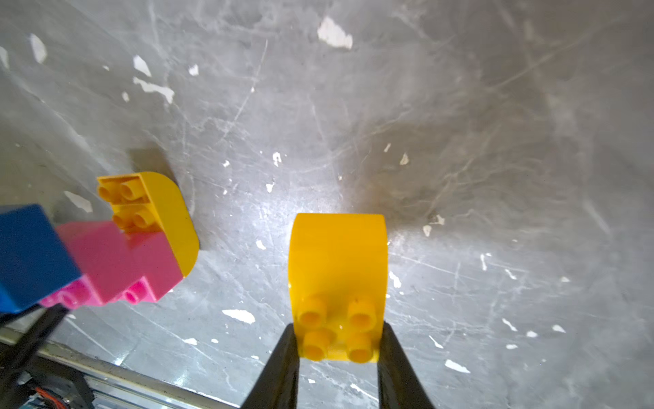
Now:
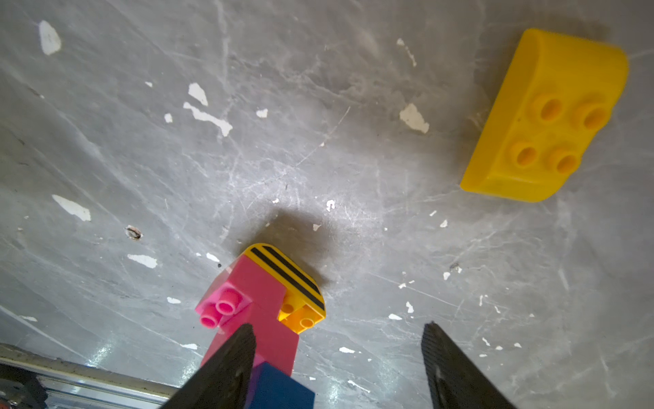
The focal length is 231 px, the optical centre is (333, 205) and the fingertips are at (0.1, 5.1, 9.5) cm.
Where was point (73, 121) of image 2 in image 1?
[65, 118]
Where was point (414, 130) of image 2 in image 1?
[338, 48]
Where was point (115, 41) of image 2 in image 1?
[78, 36]
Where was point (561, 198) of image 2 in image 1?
[549, 94]
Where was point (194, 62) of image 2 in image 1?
[132, 35]
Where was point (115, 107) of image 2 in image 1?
[89, 97]
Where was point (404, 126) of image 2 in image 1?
[325, 46]
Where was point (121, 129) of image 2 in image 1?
[96, 117]
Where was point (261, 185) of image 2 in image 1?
[210, 148]
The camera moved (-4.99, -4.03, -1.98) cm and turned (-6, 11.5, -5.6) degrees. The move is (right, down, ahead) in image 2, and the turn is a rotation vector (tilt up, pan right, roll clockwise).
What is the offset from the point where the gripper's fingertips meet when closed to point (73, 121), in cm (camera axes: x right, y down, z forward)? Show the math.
Same point in image 1: (65, 118)
Lens distortion: small
Corrected for the turn = (65, 118) rotated by (6, -11.5, 5.6) degrees = (-89, 12)
Parallax in x = -89 - 73 = -162 px
Pixels from centre = -89 - 333 = -422 px
Depth = (focal length * move right - pixels from centre * move ahead) / parallax = (231 * (-4.99) - (-422) * (-1.98)) / (-162) = (-1152.69 - 835.56) / (-162) = -1988.25 / (-162) = 12.3 cm
Right of the camera ≈ -13.9 cm
Down from the camera ≈ -4.2 cm
Offset = (right, down, depth) - fingertips = (-13.9, -4.2, 12.3) - (0.1, 5.1, 9.5) = (-14.0, -9.3, 2.8) cm
Between the fingers? no
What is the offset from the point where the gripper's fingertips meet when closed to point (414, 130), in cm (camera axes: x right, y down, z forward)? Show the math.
Same point in image 1: (338, 48)
Lens distortion: small
Corrected for the turn = (338, 48) rotated by (6, -11.5, 5.6) degrees = (308, 7)
Parallax in y = 7 - 130 = -123 px
Pixels from centre = 7 - 205 = -198 px
Depth = (focal length * move down - pixels from centre * move ahead) / parallax = (231 * (-4.03) - (-198) * (-1.98)) / (-123) = (-930.93 - 392.04) / (-123) = -1322.97 / (-123) = 10.8 cm
Right of the camera ≈ 3.8 cm
Down from the camera ≈ -3.2 cm
Offset = (right, down, depth) - fingertips = (3.8, -3.2, 10.8) - (0.1, 5.1, 9.5) = (3.7, -8.3, 1.3) cm
Between the fingers? no
